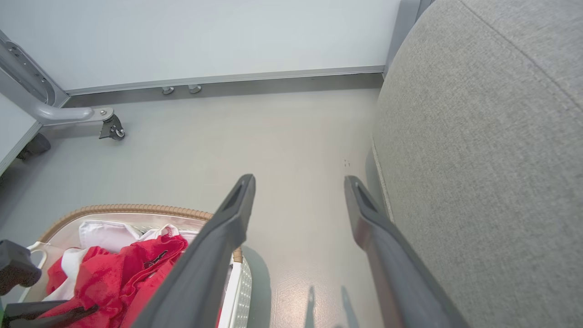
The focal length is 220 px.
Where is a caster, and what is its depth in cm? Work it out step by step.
Position in the image: (112, 130)
Edge pixels: (111, 138), (113, 114)
Size in pixels = sqrt((113 - 111)^2 + (138 - 114)^2) = 24 px
Physical size: about 6.3 cm
Distance = focal length * physical size / size in pixels = 220 * 6.3 / 24 = 57.8 cm
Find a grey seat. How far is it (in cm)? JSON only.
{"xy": [478, 132], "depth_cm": 15.3}
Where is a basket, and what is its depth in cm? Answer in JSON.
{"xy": [144, 217], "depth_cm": 31.2}
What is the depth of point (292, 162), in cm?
50.6
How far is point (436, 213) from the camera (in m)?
0.188
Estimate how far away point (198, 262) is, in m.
0.065
